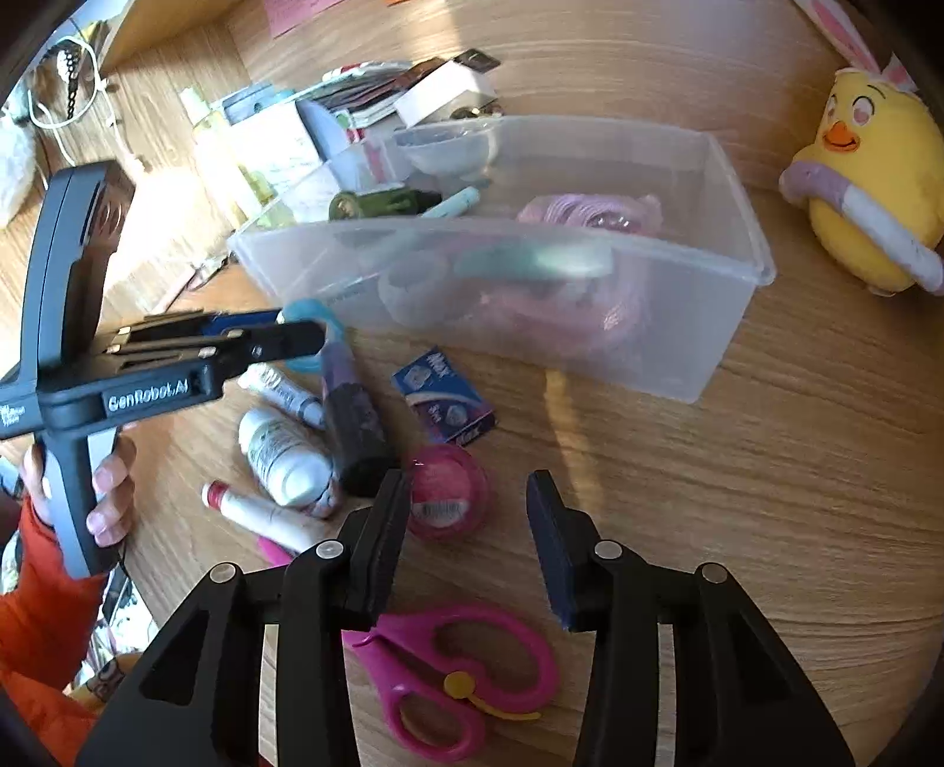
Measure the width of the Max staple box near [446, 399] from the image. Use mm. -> 26 mm
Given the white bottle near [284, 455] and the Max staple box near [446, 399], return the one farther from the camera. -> the Max staple box
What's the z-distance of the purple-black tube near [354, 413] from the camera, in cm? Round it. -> 14 cm
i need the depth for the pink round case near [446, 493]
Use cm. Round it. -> 12 cm
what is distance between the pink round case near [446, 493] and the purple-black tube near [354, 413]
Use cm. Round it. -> 5 cm
